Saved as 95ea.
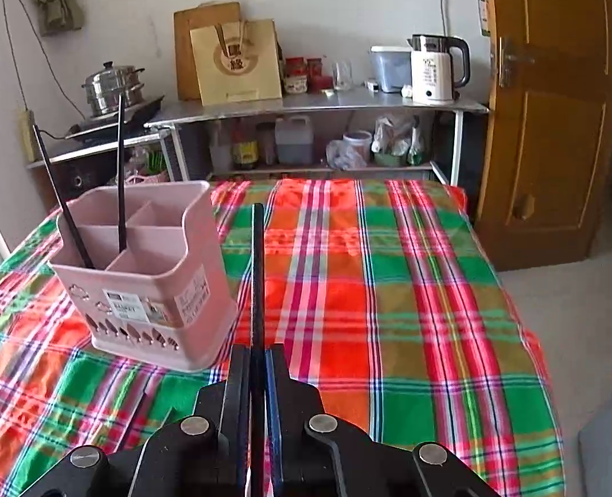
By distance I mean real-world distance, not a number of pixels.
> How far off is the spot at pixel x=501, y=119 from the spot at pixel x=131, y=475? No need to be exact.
My estimate is 53 inches.
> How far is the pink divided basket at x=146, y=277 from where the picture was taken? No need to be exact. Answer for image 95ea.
Approximately 9 inches.
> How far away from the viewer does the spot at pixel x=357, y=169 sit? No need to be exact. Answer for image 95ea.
The depth is 58 inches.
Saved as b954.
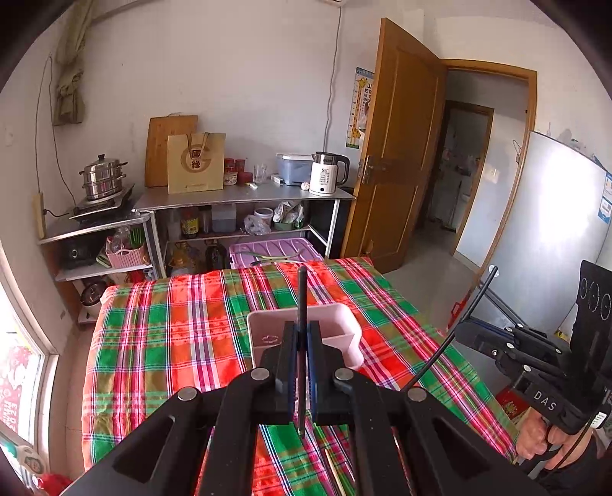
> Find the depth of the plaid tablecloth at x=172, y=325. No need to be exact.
Estimated at 17 inches.
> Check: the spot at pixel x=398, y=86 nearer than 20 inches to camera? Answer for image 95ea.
No.
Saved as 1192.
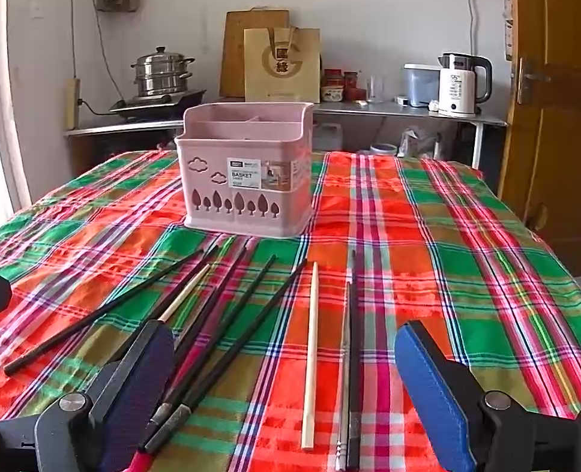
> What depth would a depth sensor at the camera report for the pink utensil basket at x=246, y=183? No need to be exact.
That's 16 inches.
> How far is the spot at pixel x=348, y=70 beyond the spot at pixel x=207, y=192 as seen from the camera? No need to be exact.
Looks like 46 inches.
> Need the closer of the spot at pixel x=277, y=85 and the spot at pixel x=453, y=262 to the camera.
The spot at pixel x=453, y=262 is the nearer one.
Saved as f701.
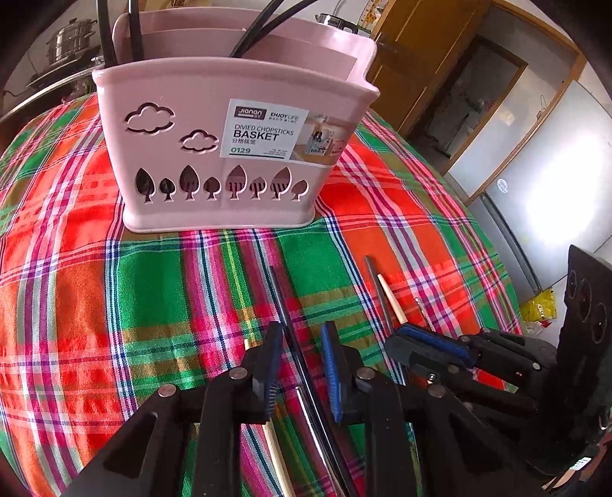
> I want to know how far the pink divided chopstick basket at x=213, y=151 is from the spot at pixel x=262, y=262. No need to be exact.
The distance is about 3 inches.
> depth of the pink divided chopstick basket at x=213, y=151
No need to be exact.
4 inches.
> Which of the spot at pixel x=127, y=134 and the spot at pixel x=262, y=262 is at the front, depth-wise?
It looks like the spot at pixel x=127, y=134 is nearer.
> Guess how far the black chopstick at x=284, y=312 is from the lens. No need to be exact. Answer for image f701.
5 inches from the camera.
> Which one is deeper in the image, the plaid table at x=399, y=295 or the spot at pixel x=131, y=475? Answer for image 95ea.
I'd go with the plaid table at x=399, y=295.
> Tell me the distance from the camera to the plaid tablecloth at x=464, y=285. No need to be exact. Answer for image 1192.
About 12 inches from the camera.
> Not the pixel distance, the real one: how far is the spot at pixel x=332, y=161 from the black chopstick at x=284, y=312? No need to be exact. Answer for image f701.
Approximately 4 inches.
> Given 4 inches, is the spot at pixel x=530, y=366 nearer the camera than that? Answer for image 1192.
No.
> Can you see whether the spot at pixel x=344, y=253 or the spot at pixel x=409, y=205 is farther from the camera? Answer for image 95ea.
The spot at pixel x=409, y=205 lies farther out.
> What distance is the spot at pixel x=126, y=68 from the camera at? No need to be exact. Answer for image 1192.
Around 67 inches.
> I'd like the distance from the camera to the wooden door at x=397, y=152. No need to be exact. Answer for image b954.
Its depth is about 52 inches.
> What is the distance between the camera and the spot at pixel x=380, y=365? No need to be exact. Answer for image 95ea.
Its depth is about 11 inches.
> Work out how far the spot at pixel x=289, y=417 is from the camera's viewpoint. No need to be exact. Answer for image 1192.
The depth is 8 inches.
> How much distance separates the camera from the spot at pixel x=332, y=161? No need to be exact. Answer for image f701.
I'd estimate 5 inches.
